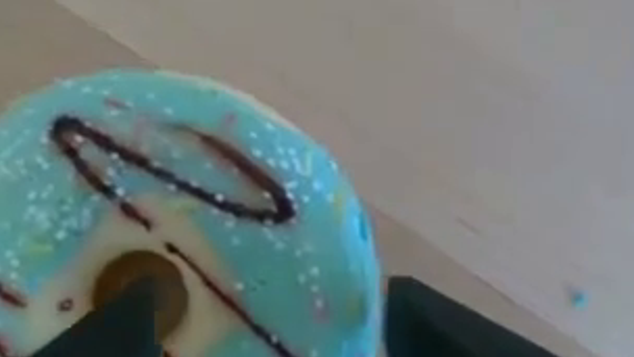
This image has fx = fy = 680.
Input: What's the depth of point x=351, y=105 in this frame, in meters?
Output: 0.138 m.
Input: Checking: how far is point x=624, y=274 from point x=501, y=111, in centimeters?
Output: 4.0 cm.
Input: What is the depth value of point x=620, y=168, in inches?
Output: 5.6 in.
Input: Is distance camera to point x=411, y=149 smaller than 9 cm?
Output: No.
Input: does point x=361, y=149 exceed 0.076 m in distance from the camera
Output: Yes.
